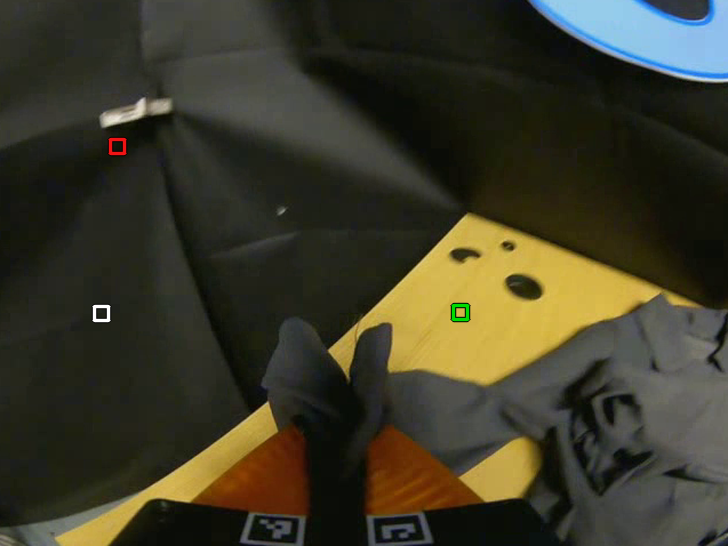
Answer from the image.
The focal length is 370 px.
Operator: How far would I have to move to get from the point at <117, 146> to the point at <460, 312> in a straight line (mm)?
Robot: 533 mm
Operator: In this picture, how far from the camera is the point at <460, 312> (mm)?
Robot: 436 mm
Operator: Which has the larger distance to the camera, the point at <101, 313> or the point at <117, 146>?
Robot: the point at <101, 313>
